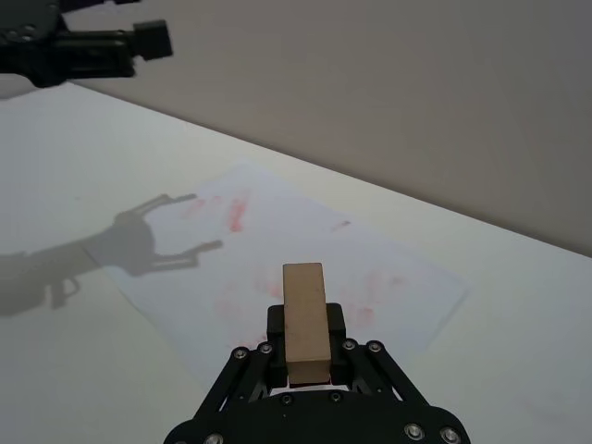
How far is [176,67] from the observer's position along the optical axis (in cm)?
51.3

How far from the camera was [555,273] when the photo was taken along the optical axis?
0.327m

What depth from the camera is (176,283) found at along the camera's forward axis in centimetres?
32.6

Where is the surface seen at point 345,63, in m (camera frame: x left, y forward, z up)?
(-0.053, 0.372, 0.163)

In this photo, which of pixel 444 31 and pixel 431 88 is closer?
pixel 444 31

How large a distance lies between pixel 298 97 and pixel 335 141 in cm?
6.7

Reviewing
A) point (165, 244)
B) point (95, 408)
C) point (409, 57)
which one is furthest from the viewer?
point (165, 244)

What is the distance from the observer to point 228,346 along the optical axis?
0.279 meters

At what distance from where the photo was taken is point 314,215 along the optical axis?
1.277 feet

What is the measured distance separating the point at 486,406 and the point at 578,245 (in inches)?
8.11

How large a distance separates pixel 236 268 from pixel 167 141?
10.34 inches

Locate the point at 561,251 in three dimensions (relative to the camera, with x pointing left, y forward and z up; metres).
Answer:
(-0.257, 0.346, -0.028)

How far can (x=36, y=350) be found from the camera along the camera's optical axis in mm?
280

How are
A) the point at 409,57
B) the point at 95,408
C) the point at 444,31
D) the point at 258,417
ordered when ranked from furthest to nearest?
the point at 409,57 > the point at 444,31 > the point at 95,408 > the point at 258,417

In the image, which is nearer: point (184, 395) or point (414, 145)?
point (184, 395)

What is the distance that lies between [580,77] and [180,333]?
0.366 metres

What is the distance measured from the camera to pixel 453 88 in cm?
32.9

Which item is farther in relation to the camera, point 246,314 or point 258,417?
point 246,314

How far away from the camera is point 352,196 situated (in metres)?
0.414

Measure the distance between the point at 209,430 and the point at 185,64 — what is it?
0.501 meters

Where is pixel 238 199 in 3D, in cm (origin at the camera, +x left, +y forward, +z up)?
(6.3, 41.2, 2.6)

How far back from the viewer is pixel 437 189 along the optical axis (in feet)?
1.311

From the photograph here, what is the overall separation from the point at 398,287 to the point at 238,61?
0.327 m
